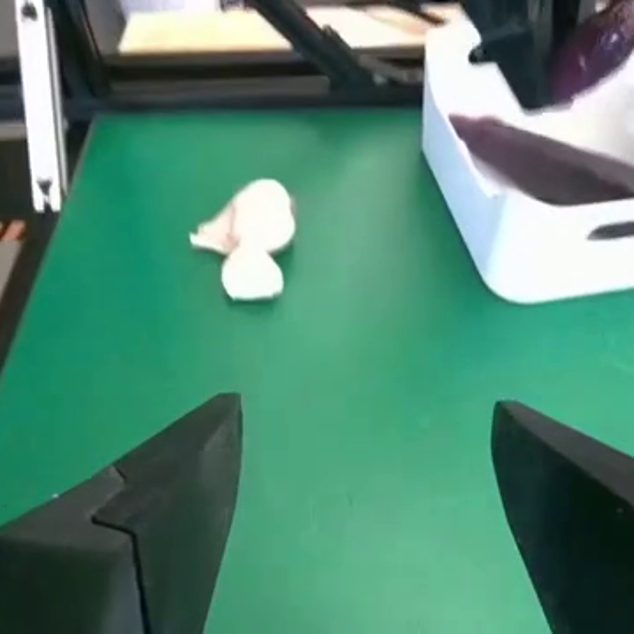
the long purple eggplant at (566, 175) relative offset (hand frame) ... Right by 14.8cm / up by 1.3cm / forward by 27.9cm
